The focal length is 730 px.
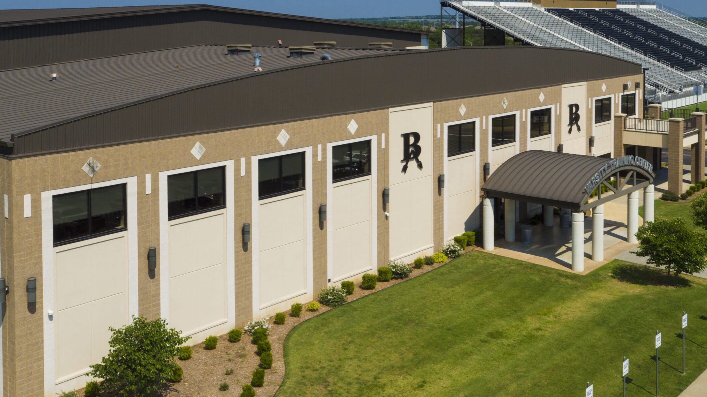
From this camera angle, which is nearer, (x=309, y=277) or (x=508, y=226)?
(x=309, y=277)

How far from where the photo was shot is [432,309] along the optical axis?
1099 inches

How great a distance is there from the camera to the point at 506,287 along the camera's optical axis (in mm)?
30241

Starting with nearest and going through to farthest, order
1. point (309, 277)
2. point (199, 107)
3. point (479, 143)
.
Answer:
point (199, 107) < point (309, 277) < point (479, 143)

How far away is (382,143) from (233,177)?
318 inches

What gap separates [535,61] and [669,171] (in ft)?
42.9

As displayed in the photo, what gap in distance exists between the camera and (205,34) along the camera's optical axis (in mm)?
40194

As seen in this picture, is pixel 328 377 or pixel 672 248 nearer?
pixel 328 377

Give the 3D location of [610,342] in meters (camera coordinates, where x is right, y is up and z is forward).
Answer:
(8.71, -4.90, 24.84)

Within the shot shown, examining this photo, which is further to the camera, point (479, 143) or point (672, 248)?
point (479, 143)

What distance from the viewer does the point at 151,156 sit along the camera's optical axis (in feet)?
73.2

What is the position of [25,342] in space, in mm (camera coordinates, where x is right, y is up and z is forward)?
(-9024, -3964, 19752)

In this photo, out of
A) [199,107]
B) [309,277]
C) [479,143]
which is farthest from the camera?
[479,143]

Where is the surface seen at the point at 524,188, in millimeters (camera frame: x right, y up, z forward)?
(7898, 462, 33799)

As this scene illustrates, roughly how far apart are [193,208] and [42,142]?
565cm

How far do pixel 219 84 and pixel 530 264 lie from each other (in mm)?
16711

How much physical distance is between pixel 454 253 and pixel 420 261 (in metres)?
2.37

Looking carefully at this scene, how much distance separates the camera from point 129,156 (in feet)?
71.2

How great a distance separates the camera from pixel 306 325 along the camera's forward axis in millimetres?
26275

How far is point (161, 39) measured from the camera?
38.0 m

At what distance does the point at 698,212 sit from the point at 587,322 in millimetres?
12719

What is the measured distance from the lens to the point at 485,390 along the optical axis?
21.5 m

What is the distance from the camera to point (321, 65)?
27.9 meters
